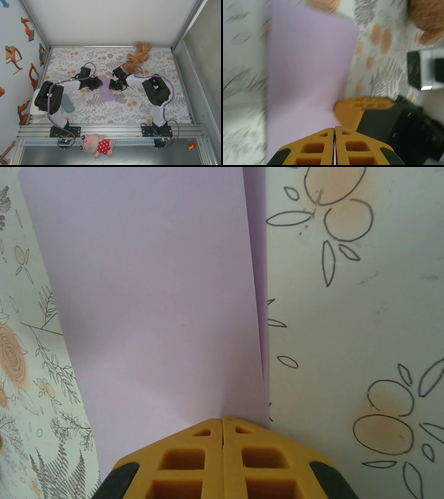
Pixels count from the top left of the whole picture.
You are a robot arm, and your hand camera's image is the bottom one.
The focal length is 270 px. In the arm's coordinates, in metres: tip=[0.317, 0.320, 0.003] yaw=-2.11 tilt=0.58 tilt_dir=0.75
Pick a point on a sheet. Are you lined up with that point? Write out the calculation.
Sheet: pixel (146, 292)
Going straight down, the gripper lands at: (224, 431)
Offset right in the picture ≈ -0.031 m
Offset up in the picture ≈ 0.046 m
Picture right, in the arm's axes = (cos(yaw), sin(yaw)) = (cos(-2.11), sin(-2.11)) = (-0.513, -0.858)
Picture up, in the arm's axes = (-sin(yaw), cos(yaw)) = (0.858, -0.513)
Move = offset right × picture right + offset up × picture up = -0.031 × (-0.513, -0.858) + 0.046 × (0.858, -0.513) = (0.055, 0.003) m
New position = tip + move = (0.317, 0.320) + (0.055, 0.003) = (0.372, 0.323) m
Length of the move = √(0.055² + 0.003²) = 0.055 m
Lined up (within 0.02 m)? 0.055 ≥ 0.02, so no
